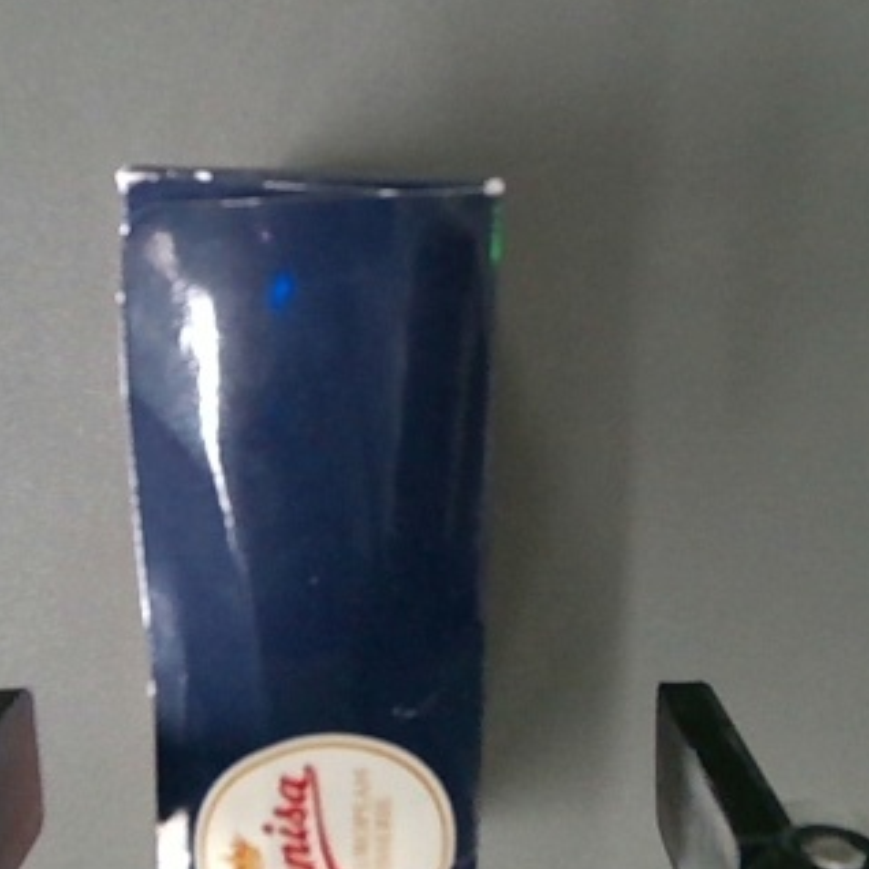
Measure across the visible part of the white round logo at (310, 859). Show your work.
Real span ≈ 3.2 cm
Edges: (195, 859), (452, 859)
Apparent span = 452 - 195 = 257 px
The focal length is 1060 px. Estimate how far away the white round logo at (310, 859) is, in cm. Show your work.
Depth = focal length * real span / apparent span = 1060 * 3.2 / 257 = 13.2 cm
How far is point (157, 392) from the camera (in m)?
0.124
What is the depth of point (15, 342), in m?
0.196
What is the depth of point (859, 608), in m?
0.219
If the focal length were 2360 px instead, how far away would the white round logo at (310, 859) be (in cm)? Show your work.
Depth = focal length * real span / apparent span = 2360 * 3.2 / 257 = 29.4 cm
